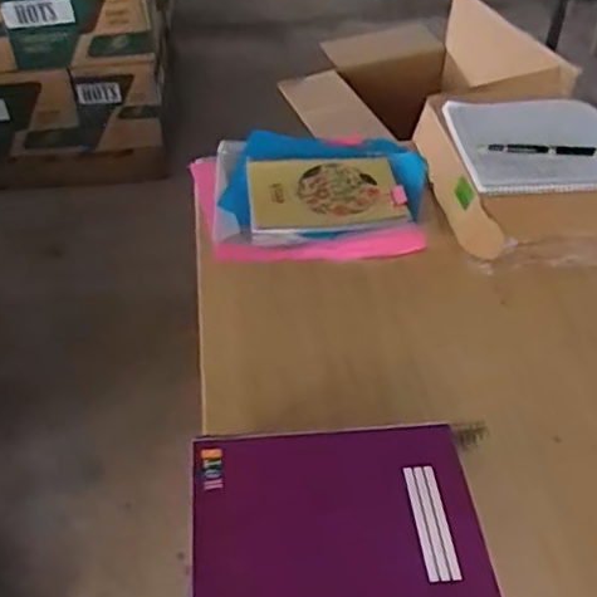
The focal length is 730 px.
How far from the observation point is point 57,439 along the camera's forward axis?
200.1 cm

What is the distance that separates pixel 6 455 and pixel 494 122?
158.3 cm

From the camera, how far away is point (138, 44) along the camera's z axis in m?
2.69

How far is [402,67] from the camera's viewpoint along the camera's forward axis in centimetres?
194.7

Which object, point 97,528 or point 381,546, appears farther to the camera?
point 97,528

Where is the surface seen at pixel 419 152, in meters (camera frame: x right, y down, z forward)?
(0.191, -0.231, 1.182)

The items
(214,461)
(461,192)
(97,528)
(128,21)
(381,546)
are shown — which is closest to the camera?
(381,546)

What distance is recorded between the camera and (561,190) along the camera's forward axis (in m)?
1.00

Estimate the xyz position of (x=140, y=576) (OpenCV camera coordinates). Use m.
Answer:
(-0.391, 0.686, 1.735)

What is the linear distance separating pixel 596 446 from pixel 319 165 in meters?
0.60

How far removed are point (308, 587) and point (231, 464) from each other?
14.2 cm

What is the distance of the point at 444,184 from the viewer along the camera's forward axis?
3.586 ft

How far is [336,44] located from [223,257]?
109.4 cm

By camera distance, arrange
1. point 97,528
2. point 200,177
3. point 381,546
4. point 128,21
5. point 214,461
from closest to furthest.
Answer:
point 381,546 < point 214,461 < point 200,177 < point 97,528 < point 128,21

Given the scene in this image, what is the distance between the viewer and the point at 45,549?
5.835 feet

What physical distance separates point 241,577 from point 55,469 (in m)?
1.52

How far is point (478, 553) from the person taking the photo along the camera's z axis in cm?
61.1

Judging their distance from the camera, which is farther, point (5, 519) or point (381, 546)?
point (5, 519)

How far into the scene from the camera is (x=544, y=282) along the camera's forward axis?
93.8cm

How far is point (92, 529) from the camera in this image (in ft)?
5.93

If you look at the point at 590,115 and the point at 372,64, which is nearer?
the point at 590,115

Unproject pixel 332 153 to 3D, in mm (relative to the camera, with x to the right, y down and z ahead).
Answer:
(54, -233, 1198)

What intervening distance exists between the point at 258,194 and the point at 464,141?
0.987ft
